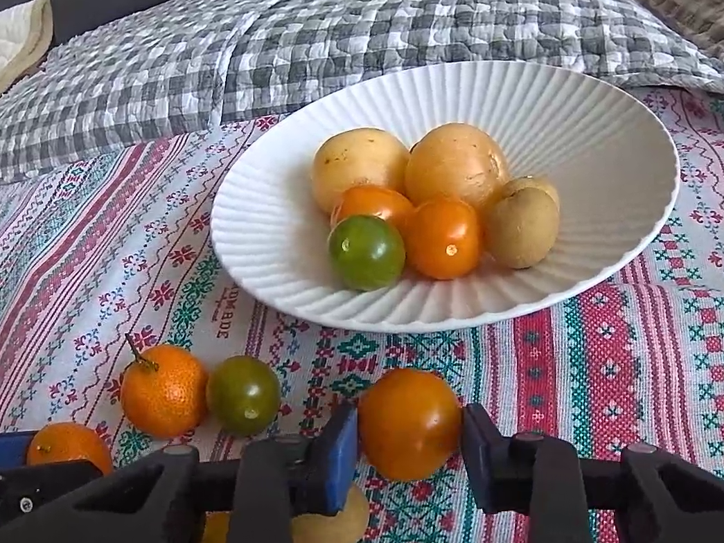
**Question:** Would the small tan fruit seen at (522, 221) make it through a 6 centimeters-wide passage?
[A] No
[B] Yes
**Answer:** B

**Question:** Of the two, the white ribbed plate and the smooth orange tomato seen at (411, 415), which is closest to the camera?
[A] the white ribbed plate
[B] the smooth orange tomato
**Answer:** B

